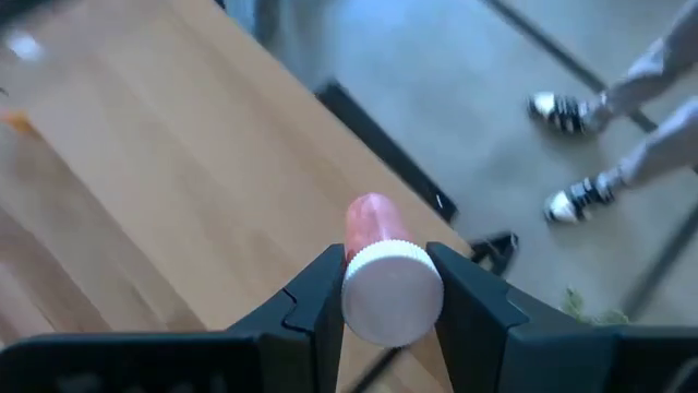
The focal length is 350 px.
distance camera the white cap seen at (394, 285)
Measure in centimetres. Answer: That's 8.6cm.
